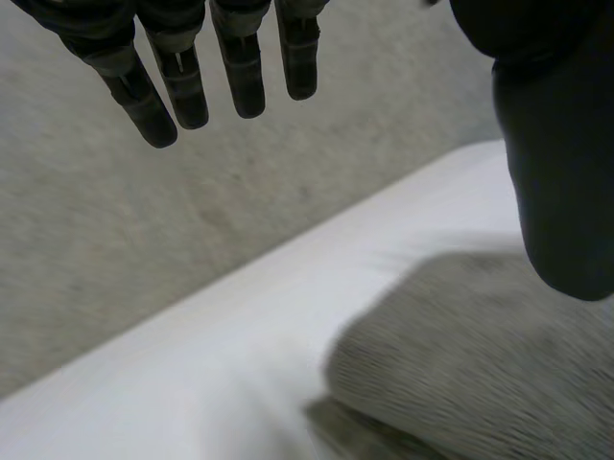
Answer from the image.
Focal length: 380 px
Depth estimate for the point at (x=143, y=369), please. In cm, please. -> Roughly 44.5 cm.
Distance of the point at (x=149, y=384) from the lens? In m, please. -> 0.403 m, roughly.
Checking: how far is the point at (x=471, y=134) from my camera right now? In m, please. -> About 0.941 m from the camera.
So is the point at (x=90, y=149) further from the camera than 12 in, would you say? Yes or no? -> yes
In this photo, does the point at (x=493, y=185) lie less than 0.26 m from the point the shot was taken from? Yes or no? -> no
